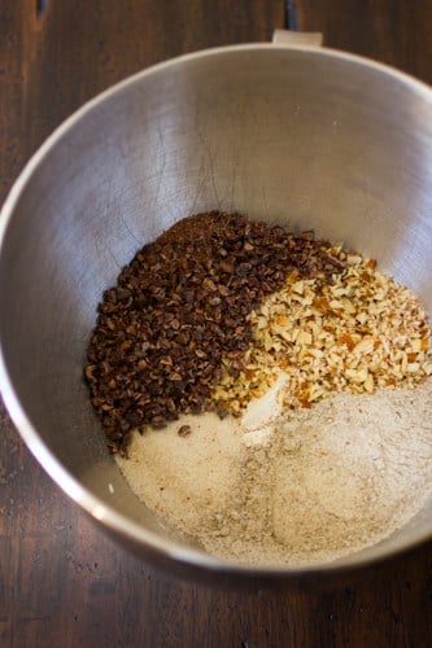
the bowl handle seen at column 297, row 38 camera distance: 0.57 meters
